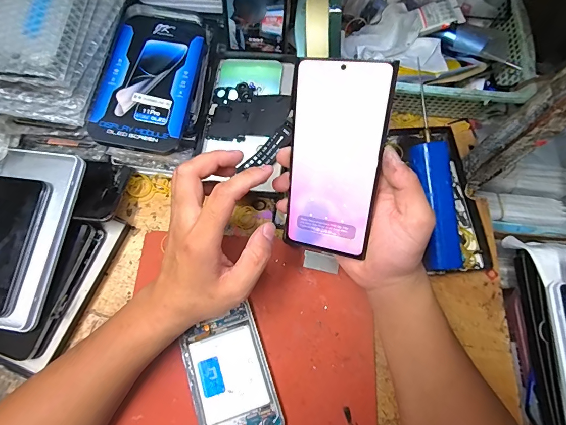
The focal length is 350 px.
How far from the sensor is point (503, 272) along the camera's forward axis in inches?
19.19

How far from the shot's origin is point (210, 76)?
1.353 feet

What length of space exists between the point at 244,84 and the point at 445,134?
25.7 cm

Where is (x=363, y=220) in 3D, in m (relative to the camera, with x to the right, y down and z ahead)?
(0.068, 0.007, 0.301)

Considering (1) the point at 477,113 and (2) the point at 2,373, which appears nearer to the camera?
(2) the point at 2,373

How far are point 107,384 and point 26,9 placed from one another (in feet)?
1.129

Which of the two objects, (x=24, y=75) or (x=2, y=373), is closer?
(x=24, y=75)

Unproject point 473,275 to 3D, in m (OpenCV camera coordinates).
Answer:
(0.210, 0.070, 0.395)

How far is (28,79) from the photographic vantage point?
11.63 inches

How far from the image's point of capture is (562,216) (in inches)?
20.70

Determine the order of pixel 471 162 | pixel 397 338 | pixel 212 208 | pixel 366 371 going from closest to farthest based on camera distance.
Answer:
pixel 212 208 < pixel 397 338 < pixel 366 371 < pixel 471 162

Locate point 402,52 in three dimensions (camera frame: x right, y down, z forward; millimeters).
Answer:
(143, -192, 423)

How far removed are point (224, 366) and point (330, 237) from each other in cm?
16.3

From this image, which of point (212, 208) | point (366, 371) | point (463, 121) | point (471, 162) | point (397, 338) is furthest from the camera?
point (463, 121)

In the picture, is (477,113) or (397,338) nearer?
(397,338)

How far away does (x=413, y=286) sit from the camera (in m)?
0.301

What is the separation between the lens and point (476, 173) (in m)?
0.406

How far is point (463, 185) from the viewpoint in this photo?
0.424 m

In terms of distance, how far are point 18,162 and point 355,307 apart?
40.5cm

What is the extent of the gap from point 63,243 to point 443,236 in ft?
1.298

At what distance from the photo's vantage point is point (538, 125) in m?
0.318

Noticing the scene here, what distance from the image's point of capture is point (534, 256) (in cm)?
38.6

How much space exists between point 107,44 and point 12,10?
3.16 inches
